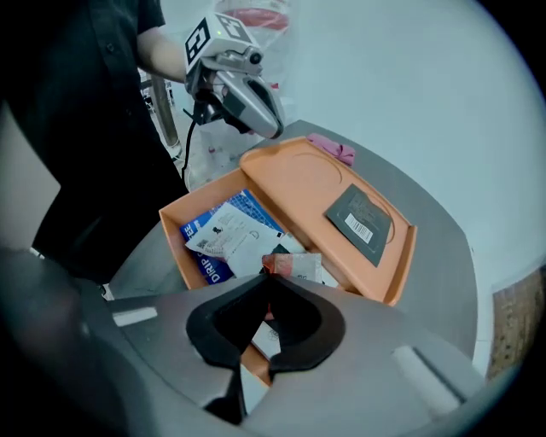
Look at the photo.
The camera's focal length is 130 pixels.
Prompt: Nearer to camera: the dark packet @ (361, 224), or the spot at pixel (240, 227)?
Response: dark packet @ (361, 224)

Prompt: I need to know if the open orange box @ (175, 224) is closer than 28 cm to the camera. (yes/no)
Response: yes

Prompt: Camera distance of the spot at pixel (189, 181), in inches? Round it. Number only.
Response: 51

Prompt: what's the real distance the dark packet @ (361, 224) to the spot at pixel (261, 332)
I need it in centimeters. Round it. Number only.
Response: 17

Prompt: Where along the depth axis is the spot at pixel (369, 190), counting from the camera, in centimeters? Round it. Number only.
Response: 17

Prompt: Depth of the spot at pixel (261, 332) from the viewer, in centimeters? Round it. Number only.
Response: 12

